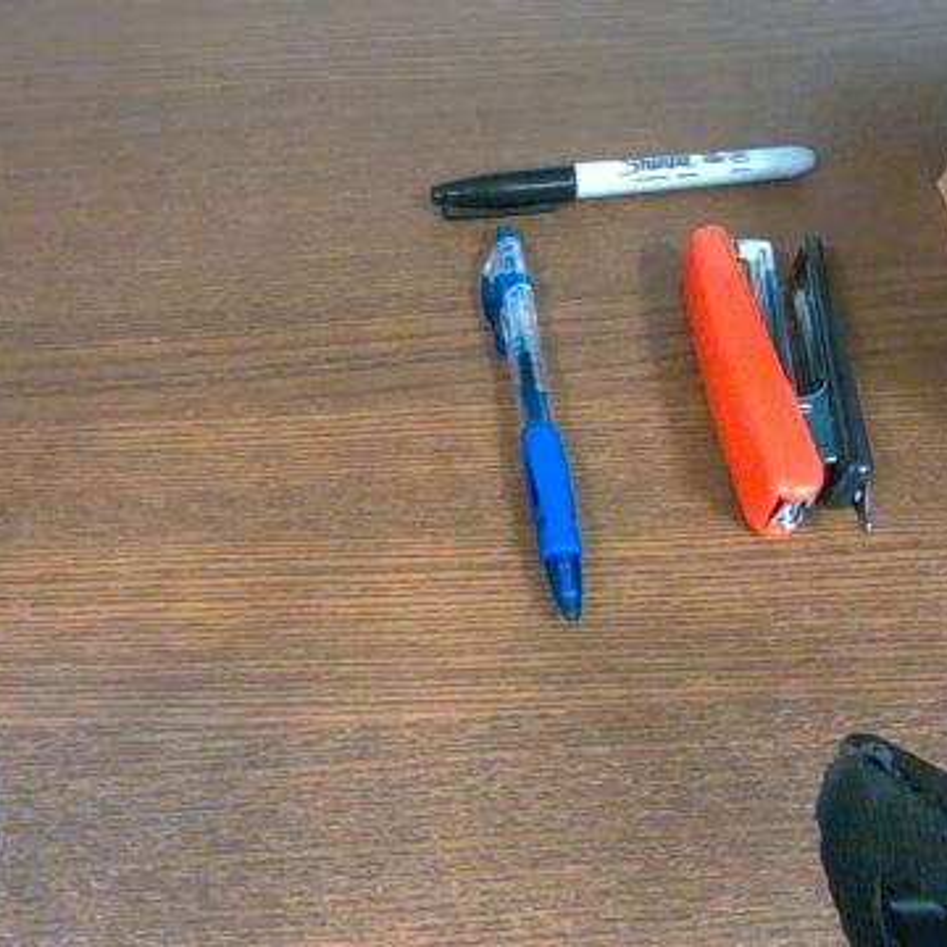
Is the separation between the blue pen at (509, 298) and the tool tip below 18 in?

yes

